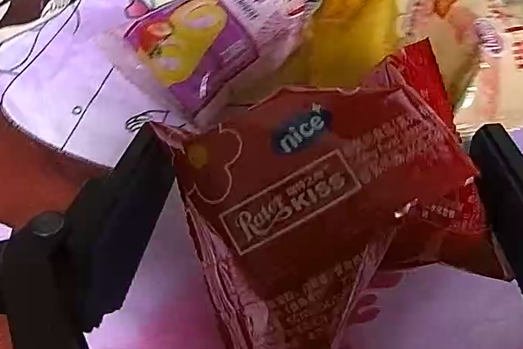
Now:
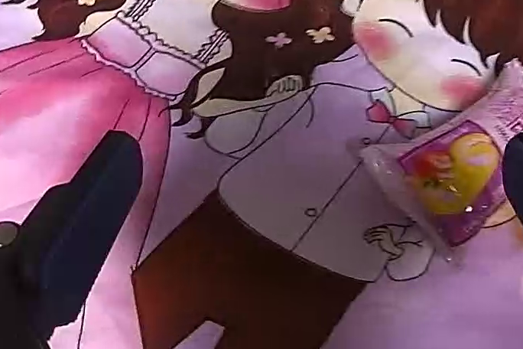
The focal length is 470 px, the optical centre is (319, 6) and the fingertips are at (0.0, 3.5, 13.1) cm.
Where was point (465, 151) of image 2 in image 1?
[187, 15]
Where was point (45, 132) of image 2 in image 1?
out of view
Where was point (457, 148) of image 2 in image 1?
[178, 14]
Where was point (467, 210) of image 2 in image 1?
[193, 75]
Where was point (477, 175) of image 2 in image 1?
[201, 38]
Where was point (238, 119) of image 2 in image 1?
[19, 40]
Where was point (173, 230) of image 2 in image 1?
out of view
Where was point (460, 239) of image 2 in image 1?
[197, 108]
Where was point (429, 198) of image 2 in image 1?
[157, 69]
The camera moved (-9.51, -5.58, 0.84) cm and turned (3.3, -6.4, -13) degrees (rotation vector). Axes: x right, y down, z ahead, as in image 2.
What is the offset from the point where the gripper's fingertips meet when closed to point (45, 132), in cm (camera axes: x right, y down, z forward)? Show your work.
In image 1: out of view, so can't triangulate
Estimated depth ≈ 18.5 cm
Right of the camera ≈ -12.6 cm
Down from the camera ≈ 5.8 cm
Offset = (right, down, depth) - fingertips = (-12.6, 5.8, 18.5) - (0.0, 3.5, 13.1) = (-12.6, 2.3, 5.4) cm
Between the fingers? no
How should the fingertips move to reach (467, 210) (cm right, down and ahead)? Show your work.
In image 1: (193, 75)
Lens distortion: too large to triangulate
Estimated depth ≈ 17.3 cm
Right of the camera ≈ 6.1 cm
Down from the camera ≈ 8.4 cm
Offset = (right, down, depth) - fingertips = (6.1, 8.4, 17.3) - (0.0, 3.5, 13.1) = (6.1, 4.9, 4.2) cm
Between the fingers? no
